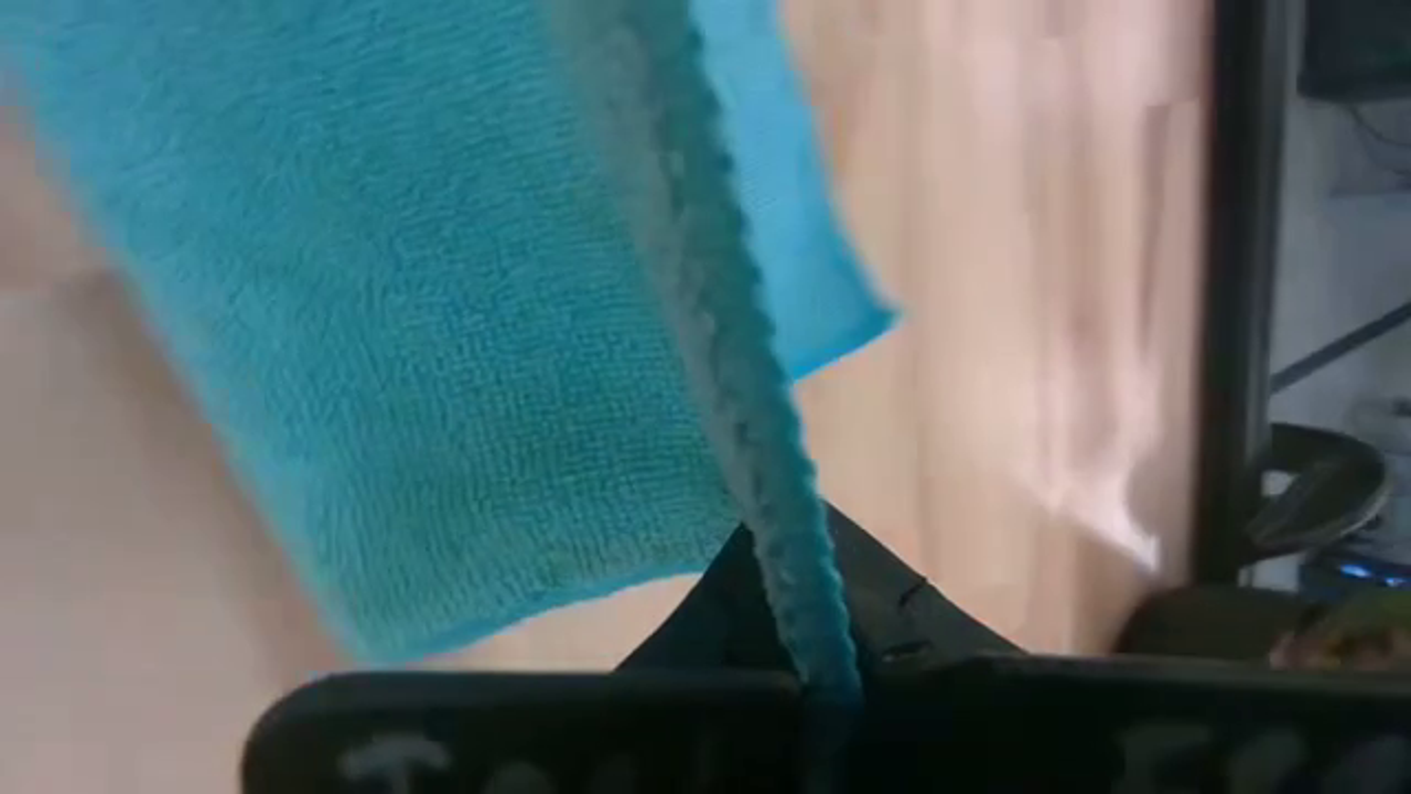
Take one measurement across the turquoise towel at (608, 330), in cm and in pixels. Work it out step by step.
Actual span ≈ 16.4 cm
Edges: (155, 330), (878, 330)
Span in pixels = 878 − 155 = 723 px
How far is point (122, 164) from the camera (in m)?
0.116
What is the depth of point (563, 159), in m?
0.140
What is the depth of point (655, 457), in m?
0.149
